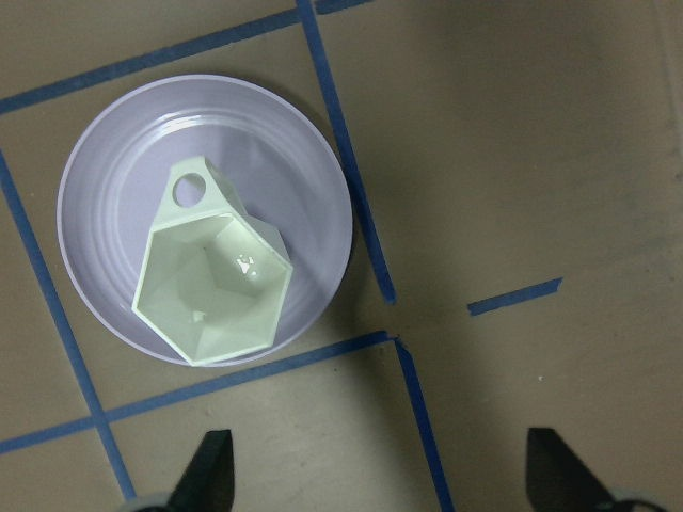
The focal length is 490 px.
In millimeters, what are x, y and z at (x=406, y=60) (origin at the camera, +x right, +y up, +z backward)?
(42, 138, -350)

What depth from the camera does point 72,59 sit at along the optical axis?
0.343 metres

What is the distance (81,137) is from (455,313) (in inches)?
11.52

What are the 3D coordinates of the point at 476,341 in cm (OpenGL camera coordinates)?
(10.1, -6.7, -38.3)

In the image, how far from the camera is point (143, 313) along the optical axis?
0.870ft

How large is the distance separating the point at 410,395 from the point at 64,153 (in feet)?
1.029

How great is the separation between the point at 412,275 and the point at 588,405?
17.9 cm

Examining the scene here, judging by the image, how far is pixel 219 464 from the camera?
0.129 m

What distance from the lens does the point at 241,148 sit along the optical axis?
0.353 m

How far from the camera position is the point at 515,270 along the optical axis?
14.77 inches

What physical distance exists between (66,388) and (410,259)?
11.11 inches

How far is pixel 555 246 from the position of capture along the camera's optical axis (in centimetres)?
37.3

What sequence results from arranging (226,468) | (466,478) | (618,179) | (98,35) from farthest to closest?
1. (466,478)
2. (618,179)
3. (98,35)
4. (226,468)

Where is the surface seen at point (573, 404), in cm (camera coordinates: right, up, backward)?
(18.1, -11.9, -39.3)

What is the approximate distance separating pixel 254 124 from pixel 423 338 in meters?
0.203

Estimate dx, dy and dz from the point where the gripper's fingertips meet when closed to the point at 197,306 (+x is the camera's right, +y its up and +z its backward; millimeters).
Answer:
(-105, 26, -149)

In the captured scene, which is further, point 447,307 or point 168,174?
point 447,307

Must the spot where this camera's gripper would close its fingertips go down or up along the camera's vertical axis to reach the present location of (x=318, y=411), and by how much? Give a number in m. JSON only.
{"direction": "down", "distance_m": 0.064}

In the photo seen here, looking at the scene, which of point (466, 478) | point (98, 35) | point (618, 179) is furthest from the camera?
point (466, 478)

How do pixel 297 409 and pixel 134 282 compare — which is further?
pixel 297 409

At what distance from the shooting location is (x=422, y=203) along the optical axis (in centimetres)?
36.5

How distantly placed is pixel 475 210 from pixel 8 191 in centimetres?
34.2

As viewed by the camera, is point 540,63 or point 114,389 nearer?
point 540,63

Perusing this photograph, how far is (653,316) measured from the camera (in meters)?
0.384

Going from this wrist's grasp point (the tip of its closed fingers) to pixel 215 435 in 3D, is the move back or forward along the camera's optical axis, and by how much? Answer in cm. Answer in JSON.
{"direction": "back", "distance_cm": 2.1}

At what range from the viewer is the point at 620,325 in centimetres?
38.4

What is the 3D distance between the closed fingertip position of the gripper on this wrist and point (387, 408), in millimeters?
238
